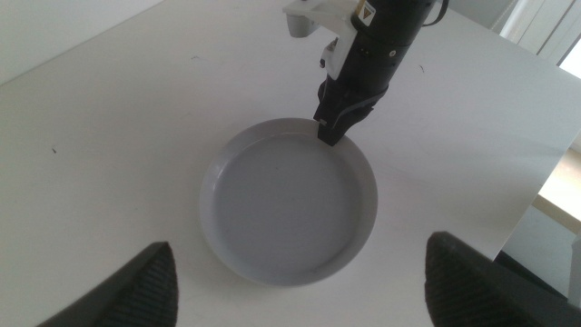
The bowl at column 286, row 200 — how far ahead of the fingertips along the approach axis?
325 mm.

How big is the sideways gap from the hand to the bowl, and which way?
8 mm to the left.

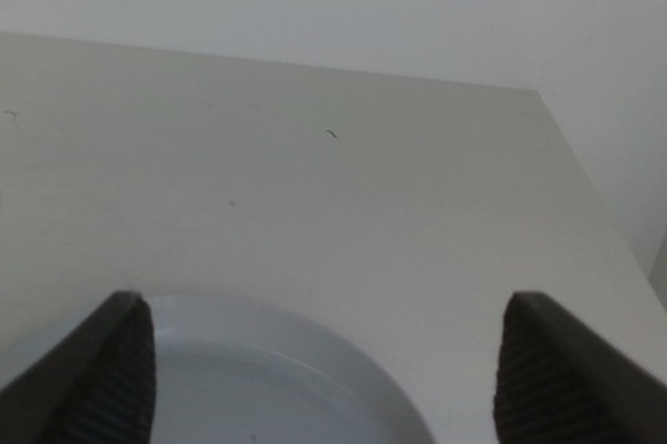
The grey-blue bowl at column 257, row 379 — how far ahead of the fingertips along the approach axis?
175 mm.

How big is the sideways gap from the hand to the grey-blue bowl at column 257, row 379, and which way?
21 mm to the left.

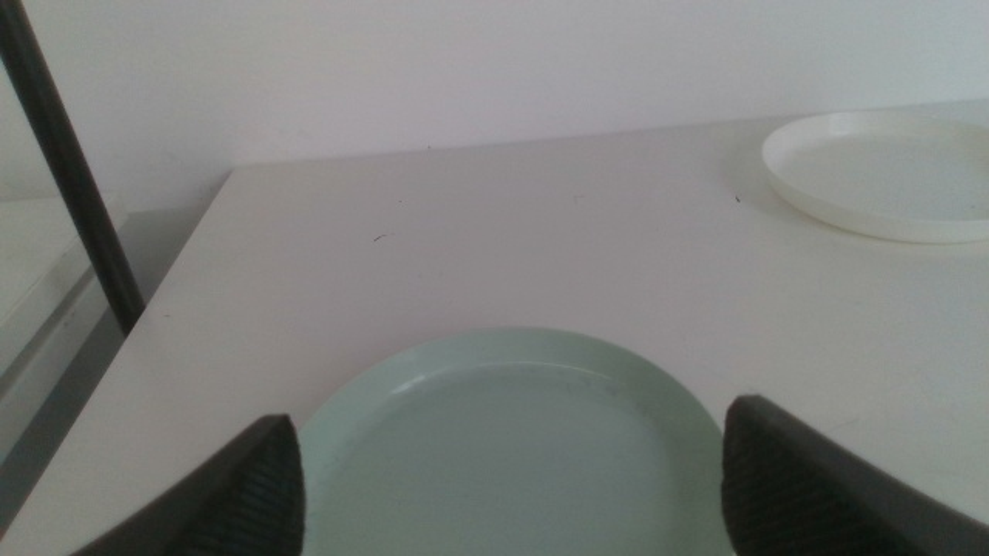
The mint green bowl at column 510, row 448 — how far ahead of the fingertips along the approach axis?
174 mm.

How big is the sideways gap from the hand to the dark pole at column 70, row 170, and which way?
246 mm to the left.

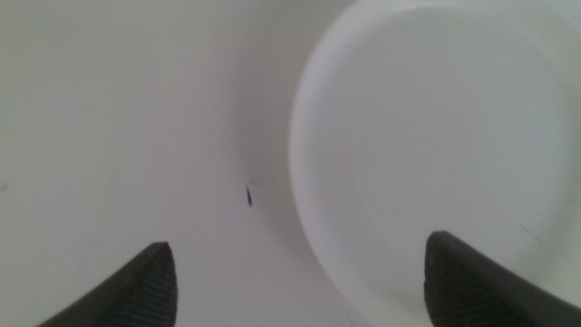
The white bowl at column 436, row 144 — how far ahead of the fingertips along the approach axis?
120 mm.

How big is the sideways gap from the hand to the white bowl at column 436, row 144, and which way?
78 mm to the right.

